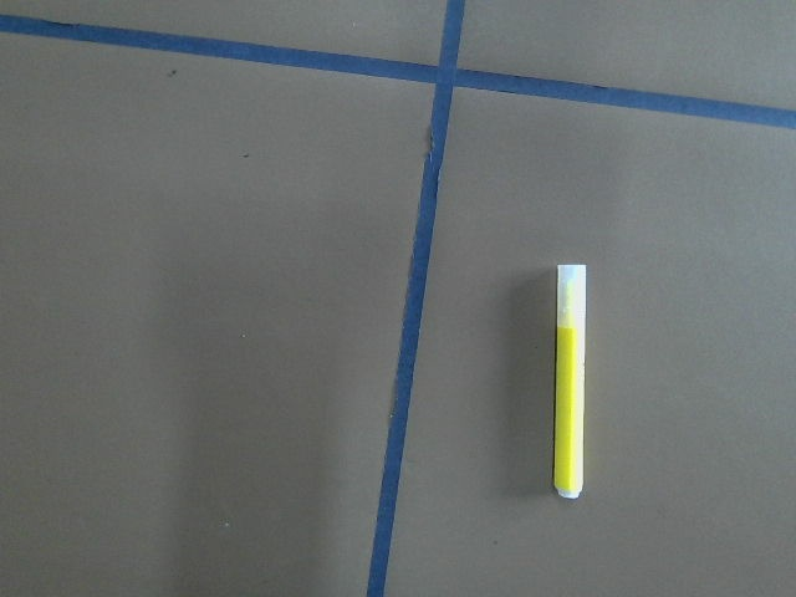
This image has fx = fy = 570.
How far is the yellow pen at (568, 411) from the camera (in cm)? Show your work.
True span: about 13.4 cm
Endpoints: (567, 498), (572, 265)
Span in pixels = sqrt((572 - 567)^2 + (498 - 265)^2) = 233 px
Depth = focal length * true span / span in pixels = 570 * 13.4 / 233 = 32.8 cm
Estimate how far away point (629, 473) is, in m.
0.338
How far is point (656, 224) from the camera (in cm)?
33.4
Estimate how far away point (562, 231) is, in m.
0.335
